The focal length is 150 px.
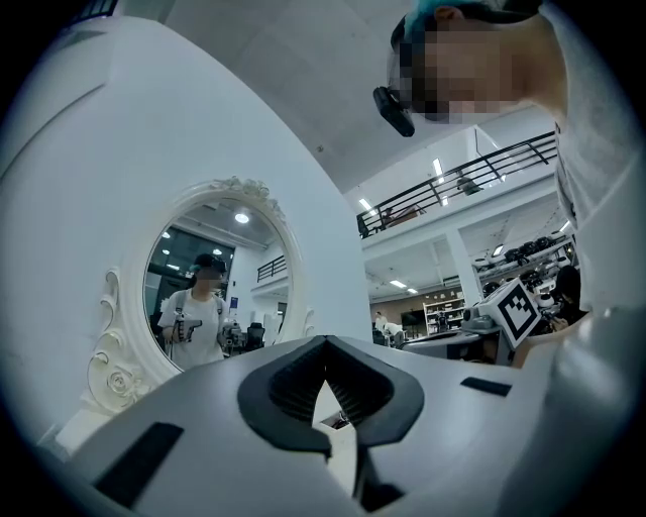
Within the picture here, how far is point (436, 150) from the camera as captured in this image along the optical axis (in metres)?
3.01

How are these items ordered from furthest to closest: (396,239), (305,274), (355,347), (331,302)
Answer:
(396,239), (331,302), (305,274), (355,347)

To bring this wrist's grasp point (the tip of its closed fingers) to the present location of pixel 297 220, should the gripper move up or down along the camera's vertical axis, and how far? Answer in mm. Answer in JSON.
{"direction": "up", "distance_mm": 232}

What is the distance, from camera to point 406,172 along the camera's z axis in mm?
3725

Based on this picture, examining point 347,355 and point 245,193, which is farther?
point 245,193

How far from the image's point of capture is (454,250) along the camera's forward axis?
2.12 metres

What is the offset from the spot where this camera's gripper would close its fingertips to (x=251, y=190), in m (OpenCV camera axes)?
(-0.259, -0.304, 0.386)

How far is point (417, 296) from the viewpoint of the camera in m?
5.88

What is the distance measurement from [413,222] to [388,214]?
0.75 m

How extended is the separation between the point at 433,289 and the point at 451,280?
2.903ft

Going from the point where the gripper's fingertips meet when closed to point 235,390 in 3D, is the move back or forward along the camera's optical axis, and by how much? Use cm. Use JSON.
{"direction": "back", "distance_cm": 6.6}

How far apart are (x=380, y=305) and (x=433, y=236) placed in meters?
4.73

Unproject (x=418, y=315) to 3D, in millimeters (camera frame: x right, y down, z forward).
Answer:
(4186, 2420, 5723)

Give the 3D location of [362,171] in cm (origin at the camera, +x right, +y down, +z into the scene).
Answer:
(121.2, -258.7, 400.7)

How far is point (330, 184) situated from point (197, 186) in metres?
1.01

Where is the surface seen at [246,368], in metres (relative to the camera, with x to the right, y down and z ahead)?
(-0.037, 0.054, 0.061)

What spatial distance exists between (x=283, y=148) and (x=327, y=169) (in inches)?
153.02

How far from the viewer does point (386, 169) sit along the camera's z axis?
3781 millimetres

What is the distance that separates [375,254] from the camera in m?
3.11

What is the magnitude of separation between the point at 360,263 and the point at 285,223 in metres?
0.74

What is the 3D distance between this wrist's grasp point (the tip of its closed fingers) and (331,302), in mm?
615

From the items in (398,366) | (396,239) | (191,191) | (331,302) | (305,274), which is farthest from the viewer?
(396,239)

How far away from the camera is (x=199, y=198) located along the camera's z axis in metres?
0.37

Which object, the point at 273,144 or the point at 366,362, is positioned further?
the point at 273,144

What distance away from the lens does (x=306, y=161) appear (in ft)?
3.19

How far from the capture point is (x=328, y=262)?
787mm

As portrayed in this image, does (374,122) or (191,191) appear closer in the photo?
(191,191)
